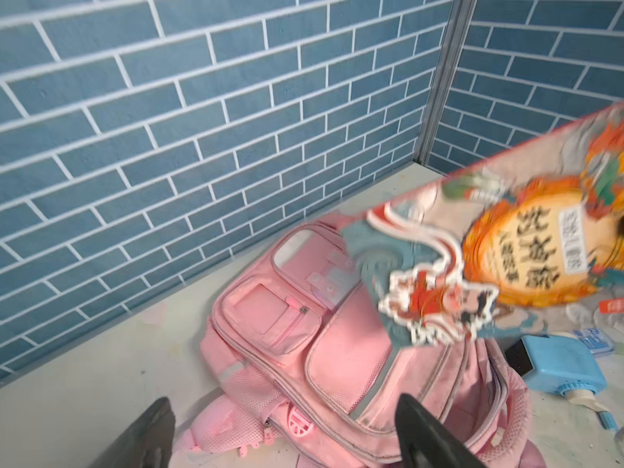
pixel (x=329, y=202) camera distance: 73.8 cm.
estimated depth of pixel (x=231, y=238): 58.8 cm.
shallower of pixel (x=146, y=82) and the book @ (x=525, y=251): The book @ (x=525, y=251).
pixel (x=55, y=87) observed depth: 29.7 cm.
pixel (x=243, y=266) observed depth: 56.3 cm.
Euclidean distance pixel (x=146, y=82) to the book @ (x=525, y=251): 47.0 cm.
